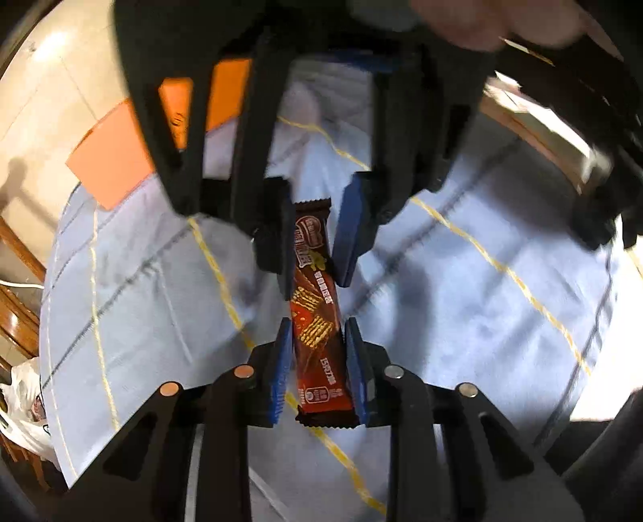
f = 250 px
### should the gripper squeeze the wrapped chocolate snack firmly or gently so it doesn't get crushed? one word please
gently

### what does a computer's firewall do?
filters network traffic

### Not the pixel distance, the real one: how far is the orange box located at (121, 161) from point (366, 106) (inches)? Roughly is fine. Reply in plain English.
They're about 14in apart.

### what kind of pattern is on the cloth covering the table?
crossing yellow and dark lines

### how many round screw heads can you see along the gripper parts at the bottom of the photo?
there are four round screw heads.

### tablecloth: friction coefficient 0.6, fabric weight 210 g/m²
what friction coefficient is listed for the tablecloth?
0.6

